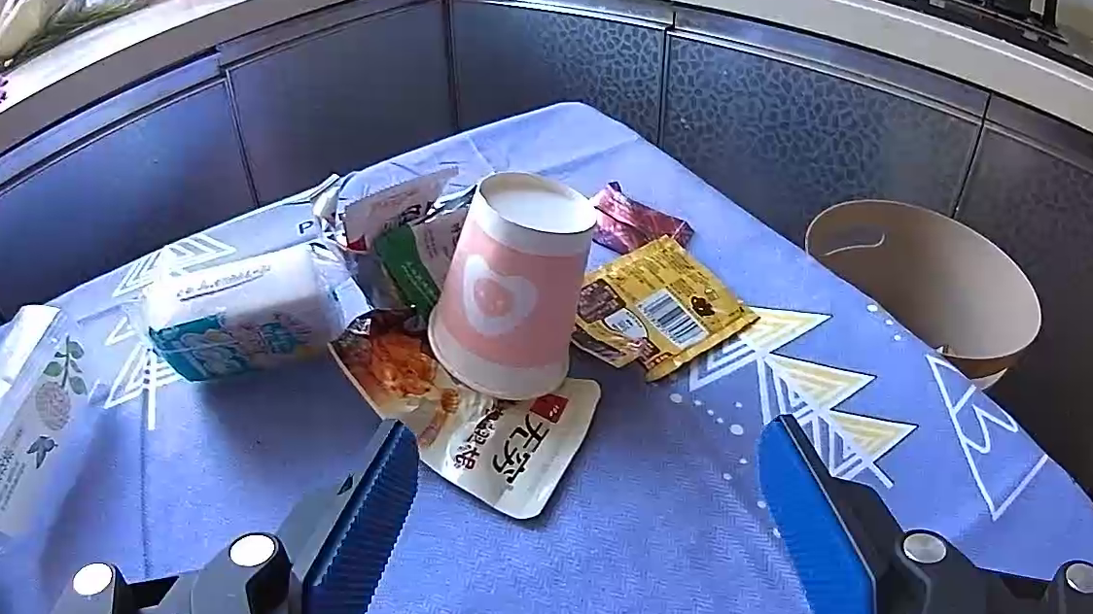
Q1. Is the paper cup @ (503, 318) narrow enough to fit in the gripper, which opens to 14 cm? Return JSON.
A1. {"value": true}

Q2. From the yellow wrapper @ (654, 309) to the paper cup @ (503, 318): what is the 3D move in camera-relative left/right, up/down and forward/back? (Unit: cm) Positive means right and up and forward. Return JSON.
A2. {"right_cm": -7.2, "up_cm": 0.0, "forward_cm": -7.5}

